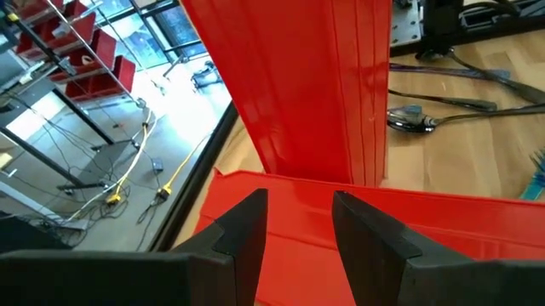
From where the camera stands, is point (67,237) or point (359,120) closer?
point (359,120)

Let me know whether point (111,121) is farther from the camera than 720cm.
no

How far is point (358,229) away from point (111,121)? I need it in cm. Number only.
363

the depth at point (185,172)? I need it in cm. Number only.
223

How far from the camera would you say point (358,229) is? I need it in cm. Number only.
8

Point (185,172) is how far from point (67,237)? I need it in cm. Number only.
103

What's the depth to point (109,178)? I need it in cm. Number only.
251

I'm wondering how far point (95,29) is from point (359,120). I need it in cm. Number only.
369

